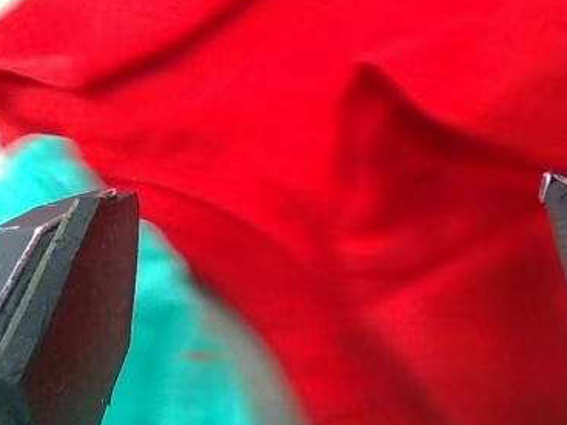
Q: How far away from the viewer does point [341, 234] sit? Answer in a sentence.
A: From the look of it, point [341, 234] is 13.8 cm from the camera.
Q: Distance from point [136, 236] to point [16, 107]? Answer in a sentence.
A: The actual distance between point [16, 107] and point [136, 236] is close to 12.9 cm.
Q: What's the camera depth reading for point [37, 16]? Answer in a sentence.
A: The camera is separated from point [37, 16] by 20.1 cm.
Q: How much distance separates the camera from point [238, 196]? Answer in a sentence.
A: The depth at point [238, 196] is 16.1 cm.
